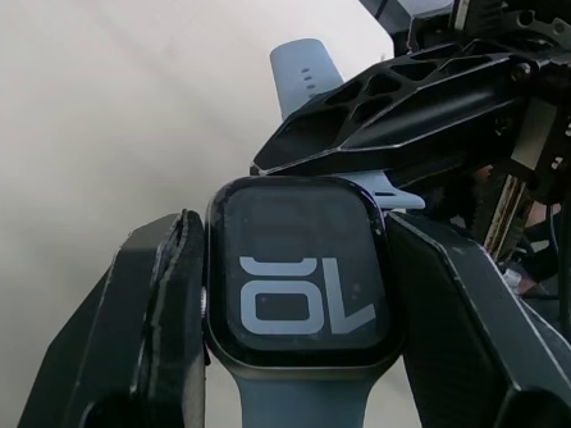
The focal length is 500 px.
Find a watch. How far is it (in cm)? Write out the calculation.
Pixel: (301, 318)
Opposite edges: (208, 340), (402, 340)
Size in the image = 402 − 208 = 194 px
Physical size ≈ 3.2 cm
Distance from the camera = focal length × physical size ÷ size in the image = 500 × 3.2 ÷ 194 = 8.2 cm
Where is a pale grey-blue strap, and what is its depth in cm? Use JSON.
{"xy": [301, 426], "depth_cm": 8.4}
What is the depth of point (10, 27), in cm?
19.5
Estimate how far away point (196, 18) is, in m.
0.301
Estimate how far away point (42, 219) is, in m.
0.161
